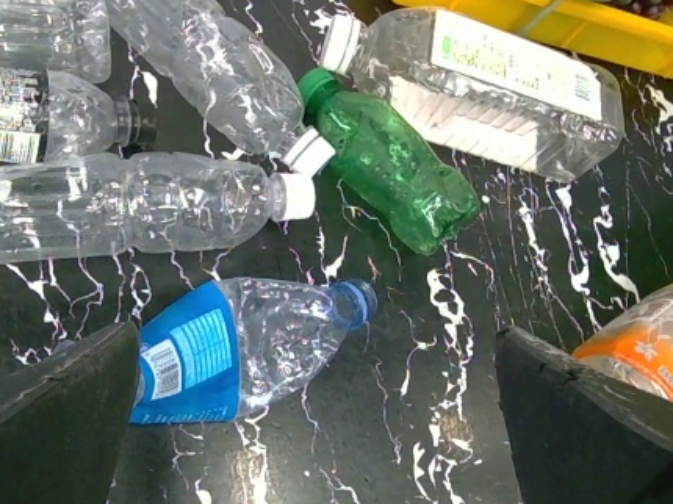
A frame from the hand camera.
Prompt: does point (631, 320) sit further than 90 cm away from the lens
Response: nope

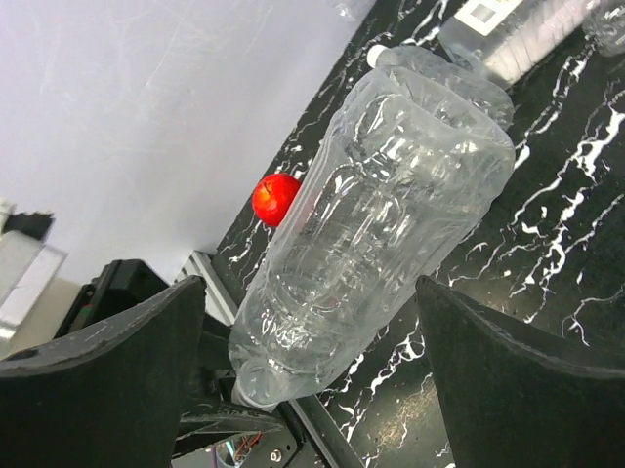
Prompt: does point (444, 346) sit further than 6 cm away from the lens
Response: yep

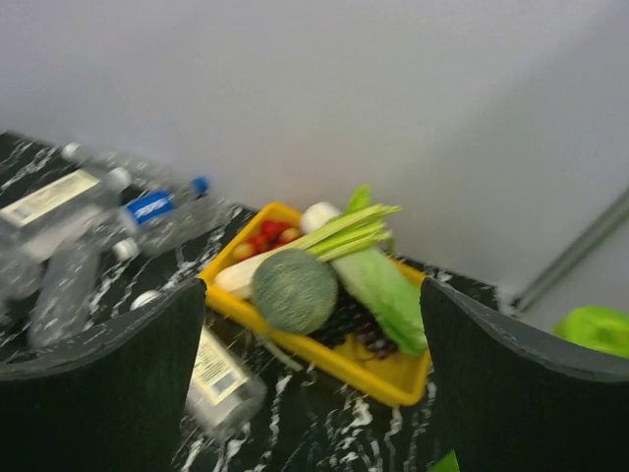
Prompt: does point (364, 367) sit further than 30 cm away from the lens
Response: yep

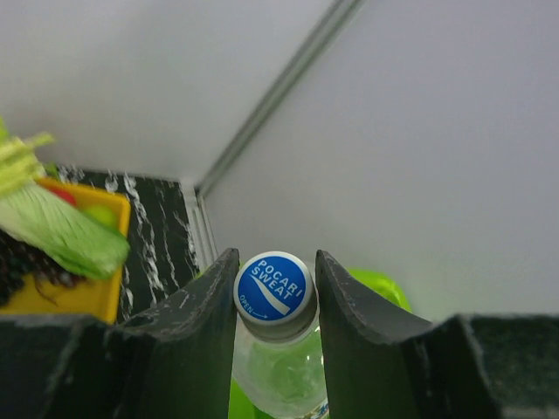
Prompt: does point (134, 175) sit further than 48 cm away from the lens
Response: yep

